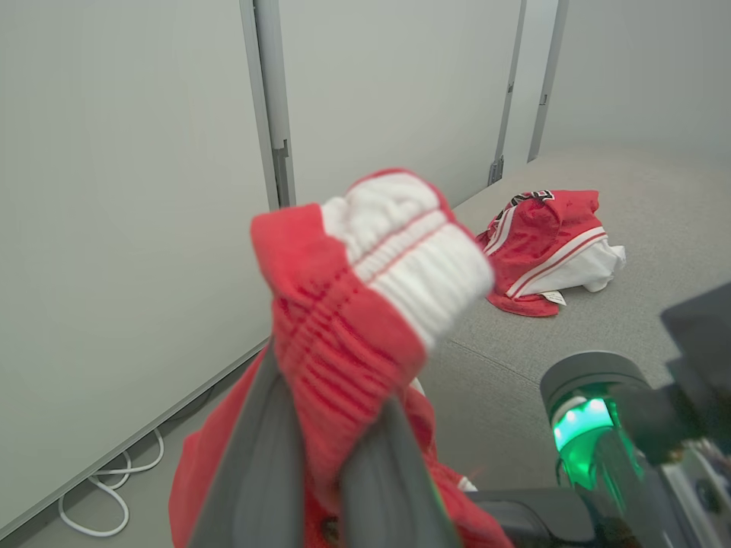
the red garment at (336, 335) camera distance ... 59 mm.
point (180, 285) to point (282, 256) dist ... 633 mm.
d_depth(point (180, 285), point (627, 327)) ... 172 mm.
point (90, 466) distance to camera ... 591 mm.
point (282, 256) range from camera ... 65 mm.
